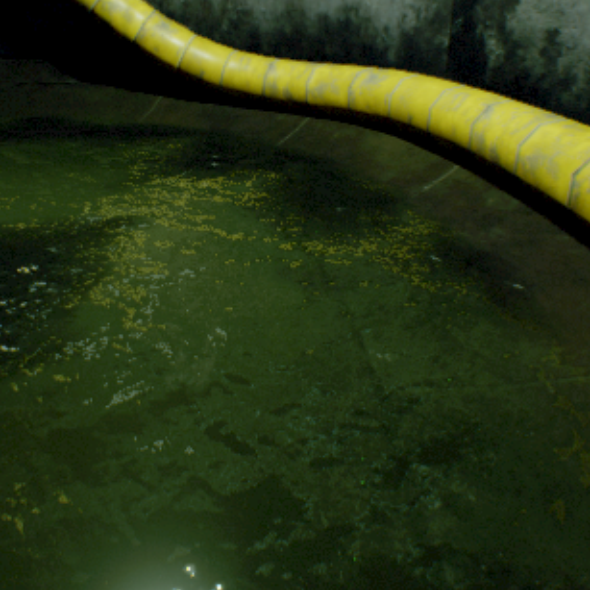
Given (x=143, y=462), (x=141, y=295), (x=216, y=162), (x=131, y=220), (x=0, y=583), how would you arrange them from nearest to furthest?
(x=0, y=583) → (x=143, y=462) → (x=141, y=295) → (x=131, y=220) → (x=216, y=162)

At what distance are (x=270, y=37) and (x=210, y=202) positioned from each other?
2098mm

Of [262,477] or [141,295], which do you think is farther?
[141,295]

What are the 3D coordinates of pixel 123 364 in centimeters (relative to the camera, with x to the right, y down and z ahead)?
(-74, 28, 266)

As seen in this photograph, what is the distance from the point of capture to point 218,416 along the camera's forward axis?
95.6 inches

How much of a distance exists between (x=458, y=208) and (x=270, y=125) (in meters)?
2.17

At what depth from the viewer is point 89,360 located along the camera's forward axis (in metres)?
2.67

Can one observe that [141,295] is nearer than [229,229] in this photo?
Yes

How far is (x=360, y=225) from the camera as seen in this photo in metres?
3.76

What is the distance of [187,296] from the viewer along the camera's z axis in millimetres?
3194

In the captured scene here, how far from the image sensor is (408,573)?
1.94 meters

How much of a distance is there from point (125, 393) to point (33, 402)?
0.36 m

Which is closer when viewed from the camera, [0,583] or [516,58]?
[0,583]

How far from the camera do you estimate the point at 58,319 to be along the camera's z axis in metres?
2.93

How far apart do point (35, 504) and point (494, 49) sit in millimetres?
3691

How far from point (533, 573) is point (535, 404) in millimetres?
679

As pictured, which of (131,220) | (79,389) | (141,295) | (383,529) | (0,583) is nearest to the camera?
(0,583)

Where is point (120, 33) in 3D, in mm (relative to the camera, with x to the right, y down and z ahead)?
(-1618, -2413, 5224)

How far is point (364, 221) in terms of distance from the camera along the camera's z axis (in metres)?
3.80

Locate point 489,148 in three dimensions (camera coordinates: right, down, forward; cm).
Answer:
(108, -84, 354)

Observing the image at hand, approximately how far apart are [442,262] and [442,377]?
3.10ft

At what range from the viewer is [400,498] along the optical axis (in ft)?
7.11

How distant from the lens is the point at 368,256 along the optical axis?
340 centimetres
